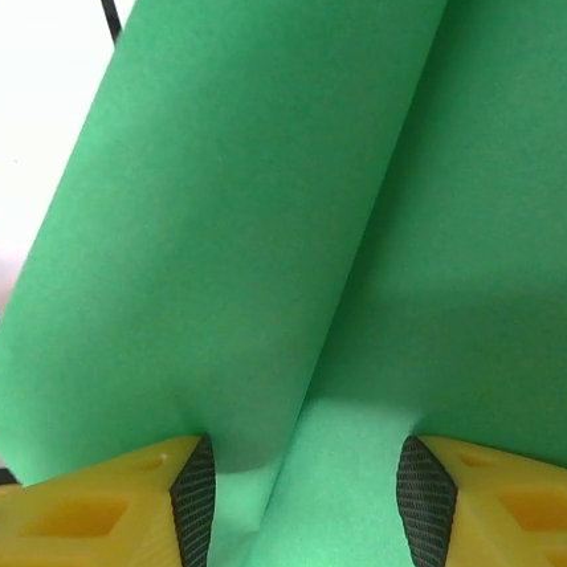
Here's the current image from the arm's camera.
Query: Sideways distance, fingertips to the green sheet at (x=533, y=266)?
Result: 3 cm right
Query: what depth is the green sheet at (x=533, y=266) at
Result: 7 cm
